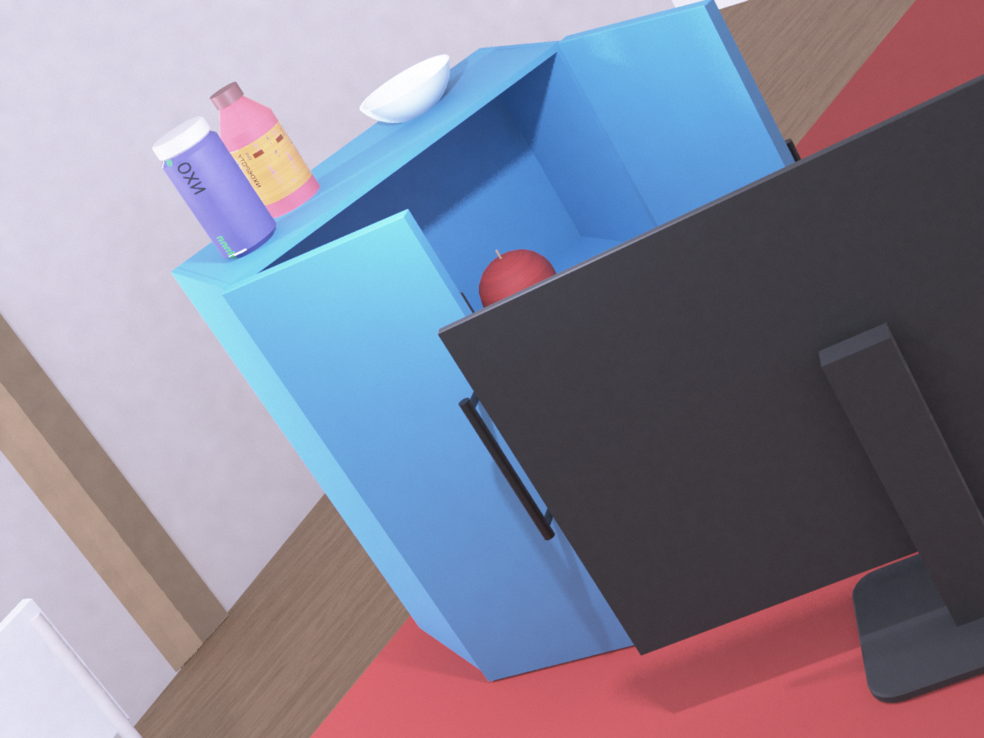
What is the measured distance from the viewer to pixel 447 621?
159.0cm

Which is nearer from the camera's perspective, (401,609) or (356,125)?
(401,609)

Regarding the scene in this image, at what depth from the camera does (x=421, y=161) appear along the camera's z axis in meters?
1.673

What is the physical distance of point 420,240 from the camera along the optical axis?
1323 mm

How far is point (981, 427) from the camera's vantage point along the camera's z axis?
4.017 ft

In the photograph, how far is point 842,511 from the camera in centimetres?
127.3

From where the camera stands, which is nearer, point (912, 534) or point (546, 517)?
point (912, 534)

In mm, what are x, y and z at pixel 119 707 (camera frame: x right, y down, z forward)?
(-670, 608, 2821)

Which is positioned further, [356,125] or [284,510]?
[356,125]

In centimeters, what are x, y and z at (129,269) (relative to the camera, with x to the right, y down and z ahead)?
(-97.9, -26.9, 424.5)

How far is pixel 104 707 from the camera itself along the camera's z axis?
2787mm

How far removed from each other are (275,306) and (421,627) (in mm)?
501

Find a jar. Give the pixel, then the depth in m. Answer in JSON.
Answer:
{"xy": [215, 189], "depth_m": 1.437}

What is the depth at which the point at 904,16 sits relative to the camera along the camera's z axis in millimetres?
2580

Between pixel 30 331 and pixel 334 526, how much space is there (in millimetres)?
1004

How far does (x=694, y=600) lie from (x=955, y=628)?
0.698 ft

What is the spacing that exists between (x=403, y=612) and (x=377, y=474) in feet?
7.848

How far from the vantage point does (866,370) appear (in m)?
1.181
